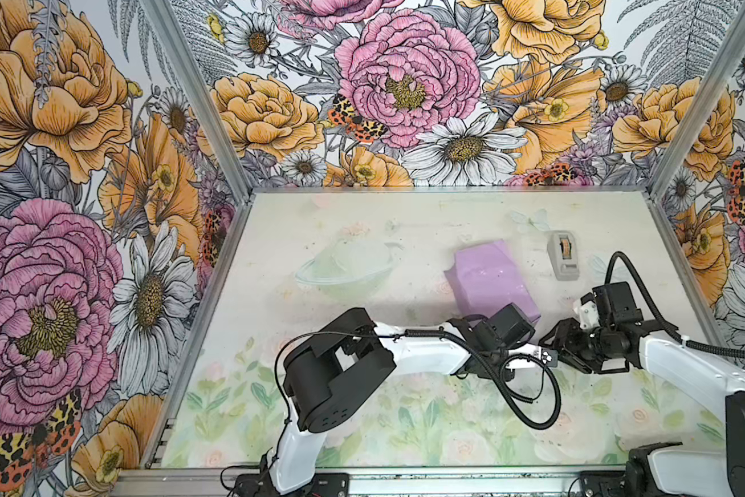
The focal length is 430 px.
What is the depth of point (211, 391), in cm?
87.4
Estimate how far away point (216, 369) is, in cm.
90.8
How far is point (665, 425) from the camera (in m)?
0.837
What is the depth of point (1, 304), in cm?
56.8
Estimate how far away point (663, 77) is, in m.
1.036
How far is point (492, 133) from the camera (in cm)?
114.4
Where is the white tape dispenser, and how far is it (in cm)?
(560, 247), 106.1 cm
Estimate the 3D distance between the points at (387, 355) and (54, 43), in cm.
68.4
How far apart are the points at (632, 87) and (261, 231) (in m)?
1.011
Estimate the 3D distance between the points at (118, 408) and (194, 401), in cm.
12.5
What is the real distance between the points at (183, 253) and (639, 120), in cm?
116.1
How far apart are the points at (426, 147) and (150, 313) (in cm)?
74.2
